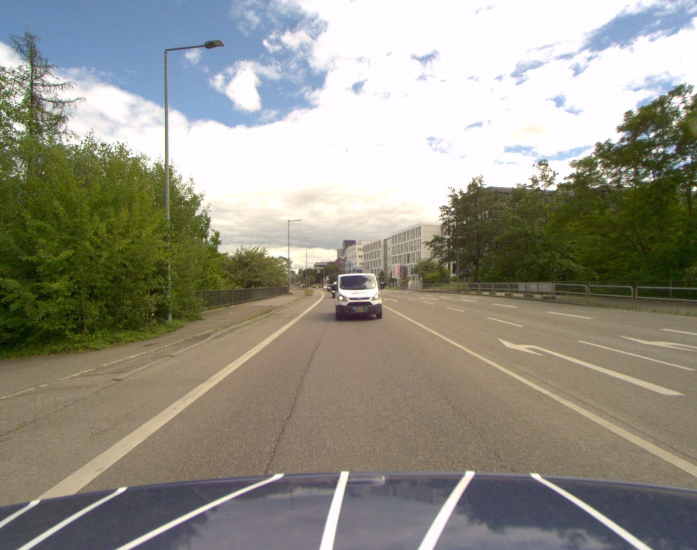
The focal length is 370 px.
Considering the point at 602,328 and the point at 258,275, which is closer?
the point at 602,328

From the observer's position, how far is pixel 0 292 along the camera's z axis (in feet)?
28.5

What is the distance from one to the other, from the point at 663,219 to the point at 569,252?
2324cm

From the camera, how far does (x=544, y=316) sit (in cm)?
1576

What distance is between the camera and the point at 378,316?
16.6 metres

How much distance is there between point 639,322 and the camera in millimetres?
13169

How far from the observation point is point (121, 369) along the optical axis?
7.85 m

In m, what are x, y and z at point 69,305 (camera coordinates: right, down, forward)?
(-7.52, 0.83, 9.88)

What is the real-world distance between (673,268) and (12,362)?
28.5 metres

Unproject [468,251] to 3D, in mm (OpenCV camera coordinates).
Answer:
(18172, -3442, 56331)

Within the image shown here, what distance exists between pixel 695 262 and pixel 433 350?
18047 millimetres

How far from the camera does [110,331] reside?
11224mm

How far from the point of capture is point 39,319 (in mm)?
9552

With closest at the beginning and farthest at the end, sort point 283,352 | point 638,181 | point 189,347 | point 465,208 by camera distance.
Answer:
point 283,352 < point 189,347 < point 638,181 < point 465,208

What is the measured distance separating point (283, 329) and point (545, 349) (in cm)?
867

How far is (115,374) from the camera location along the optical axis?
7323 mm

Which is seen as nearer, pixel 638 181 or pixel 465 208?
pixel 638 181

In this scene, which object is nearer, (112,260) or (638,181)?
(112,260)

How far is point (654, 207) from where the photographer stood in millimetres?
19562

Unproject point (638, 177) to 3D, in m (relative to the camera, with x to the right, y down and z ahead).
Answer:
(15.99, -5.36, 20.76)

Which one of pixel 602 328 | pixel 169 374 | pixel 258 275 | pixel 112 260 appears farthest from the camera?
pixel 258 275

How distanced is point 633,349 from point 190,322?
46.5 feet

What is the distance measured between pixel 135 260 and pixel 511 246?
50862mm
